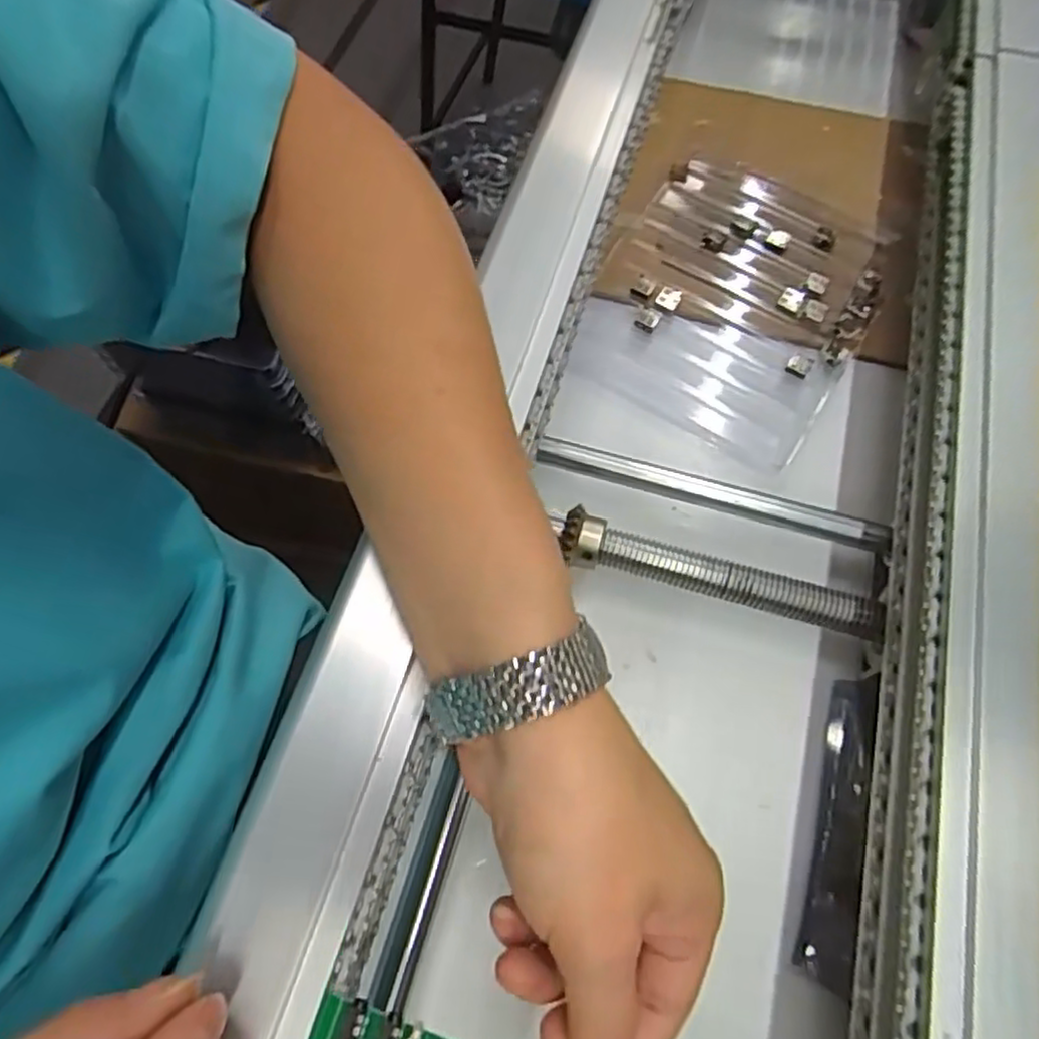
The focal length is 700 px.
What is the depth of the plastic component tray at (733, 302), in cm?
47.4
